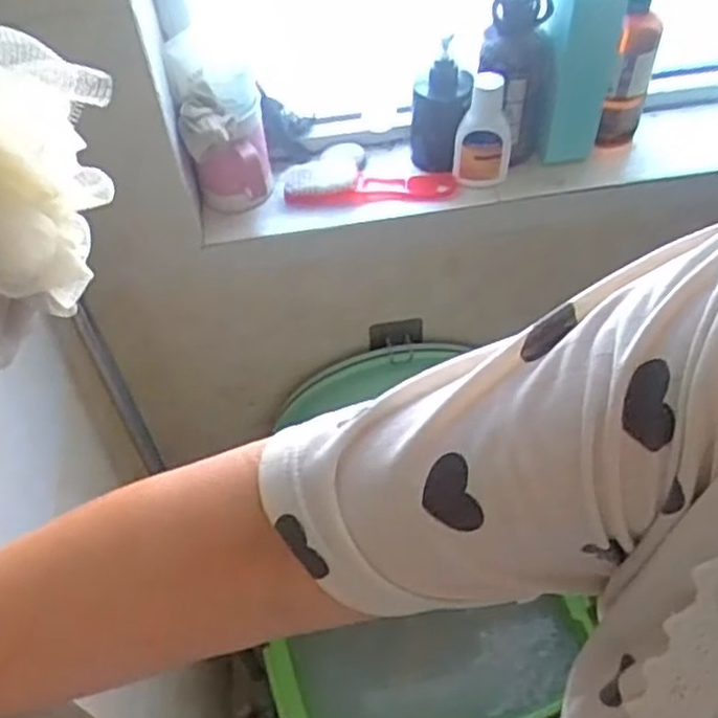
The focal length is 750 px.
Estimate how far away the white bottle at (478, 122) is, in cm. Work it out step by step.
Opposite edges: (490, 71), (478, 186)
True span across the view: about 12.3 cm
Apparent span = sqrt((490 - 478)^2 + (186 - 71)^2) = 116 px
Depth = focal length * true span / apparent span = 750 * 12.3 / 116 = 79.5 cm
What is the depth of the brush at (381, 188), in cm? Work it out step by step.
Opposite edges: (284, 195), (457, 185)
True span across the view: about 19.8 cm
Apparent span = sqrt((457 - 284)^2 + (195 - 185)^2) = 173 px
Depth = focal length * true span / apparent span = 750 * 19.8 / 173 = 85.8 cm
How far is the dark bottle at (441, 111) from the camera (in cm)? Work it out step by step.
Opposite edges: (451, 34), (432, 172)
True span across the view: about 15.5 cm
Apparent span = sqrt((451 - 432)^2 + (172 - 34)^2) = 139 px
Depth = focal length * true span / apparent span = 750 * 15.5 / 139 = 83.6 cm
